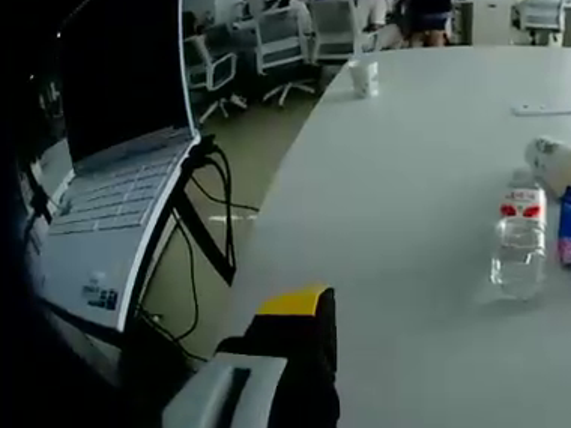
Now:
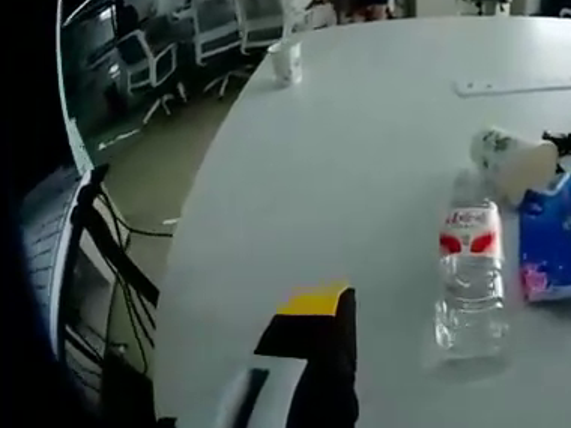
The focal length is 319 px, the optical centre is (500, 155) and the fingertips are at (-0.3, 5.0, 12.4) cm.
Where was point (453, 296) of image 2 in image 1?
[505, 253]
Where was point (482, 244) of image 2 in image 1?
[532, 212]
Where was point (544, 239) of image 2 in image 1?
out of view
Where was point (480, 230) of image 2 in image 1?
[530, 203]
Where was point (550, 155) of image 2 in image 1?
out of view
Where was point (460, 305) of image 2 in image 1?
[511, 259]
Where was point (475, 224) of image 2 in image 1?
[527, 199]
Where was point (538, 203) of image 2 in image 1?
out of view
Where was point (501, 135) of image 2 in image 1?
[549, 142]
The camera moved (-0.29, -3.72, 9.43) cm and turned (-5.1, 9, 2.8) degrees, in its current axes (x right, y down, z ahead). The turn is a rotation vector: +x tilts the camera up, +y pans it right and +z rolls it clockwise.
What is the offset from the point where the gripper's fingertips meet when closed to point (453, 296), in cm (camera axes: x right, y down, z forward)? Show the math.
Same point in image 1: (505, 253)
Lens distortion: too large to triangulate
Depth by eye ≈ 20.1 cm
Right of the camera ≈ -3.2 cm
Down from the camera ≈ 9.6 cm
From the fingertips = (right, down, depth) − fingertips = (-3.2, 9.6, 20.1) − (-0.3, 5.0, 12.4) = (-2.9, 4.6, 7.7) cm
Would closing now pinch that exact spot? no
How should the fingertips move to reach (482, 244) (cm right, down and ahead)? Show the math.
Same point in image 1: (532, 212)
Lens distortion: small
Without the rotation = (532, 212) rotated by (5.1, -9, -2.8) degrees = (484, 182)
Disparity in y = 182 − 244 = -62 px
Pixels from centre = 182 − 155 = 27 px
Depth = (focal length × move down − pixels from centre × move ahead) ÷ disparity = (319 × (-3.72) − 27 × 9.43) ÷ (-62) = (-1186.68 − 254.61) ÷ (-62) = -1441.29 ÷ (-62) = 23.2 cm
Right of the camera ≈ -1.3 cm
Down from the camera ≈ 6.7 cm
From the fingertips = (right, down, depth) − fingertips = (-1.3, 6.7, 23.2) − (-0.3, 5.0, 12.4) = (-1.0, 1.7, 10.8) cm
Would closing now pinch that exact spot? no
